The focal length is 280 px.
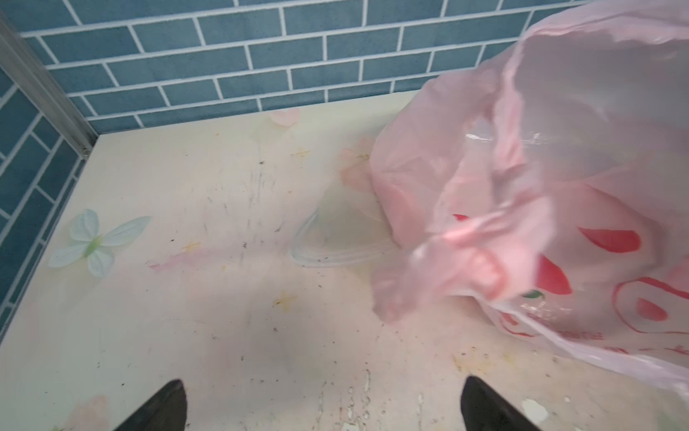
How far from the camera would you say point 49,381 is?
0.231m

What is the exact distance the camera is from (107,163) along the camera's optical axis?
39.5 centimetres

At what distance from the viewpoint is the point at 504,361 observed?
25.4 centimetres

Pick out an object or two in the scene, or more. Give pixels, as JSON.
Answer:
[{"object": "scrunched pink handle", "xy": [450, 267]}]

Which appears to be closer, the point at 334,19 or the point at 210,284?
the point at 210,284

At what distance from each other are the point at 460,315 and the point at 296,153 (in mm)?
284

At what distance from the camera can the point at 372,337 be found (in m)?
0.262

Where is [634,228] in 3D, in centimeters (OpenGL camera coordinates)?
(32.1, -1.3, -33.6)

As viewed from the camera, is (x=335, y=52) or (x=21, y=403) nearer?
(x=21, y=403)

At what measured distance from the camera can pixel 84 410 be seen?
0.721ft

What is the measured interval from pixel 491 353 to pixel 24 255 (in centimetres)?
57.2

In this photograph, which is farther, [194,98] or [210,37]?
[194,98]

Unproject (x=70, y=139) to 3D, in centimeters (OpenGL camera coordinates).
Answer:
(-45.1, 11.7, -42.6)

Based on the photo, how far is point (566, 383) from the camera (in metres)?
0.246

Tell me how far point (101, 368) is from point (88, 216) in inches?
7.78

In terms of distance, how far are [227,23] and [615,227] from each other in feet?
1.774

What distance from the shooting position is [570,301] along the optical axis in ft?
0.937

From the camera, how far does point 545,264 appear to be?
0.307 m
